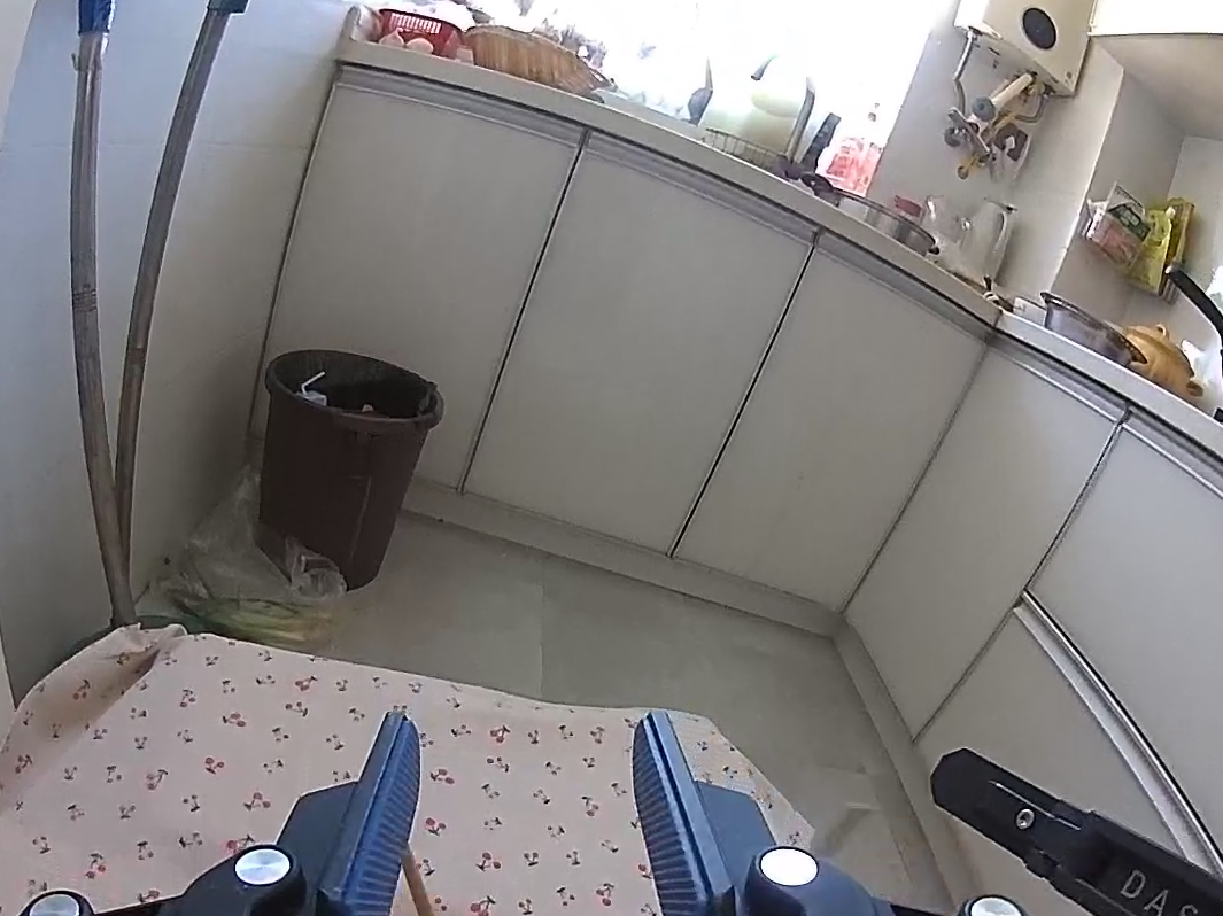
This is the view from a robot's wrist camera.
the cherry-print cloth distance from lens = 416 mm
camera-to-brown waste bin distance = 868 mm
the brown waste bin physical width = 214 mm
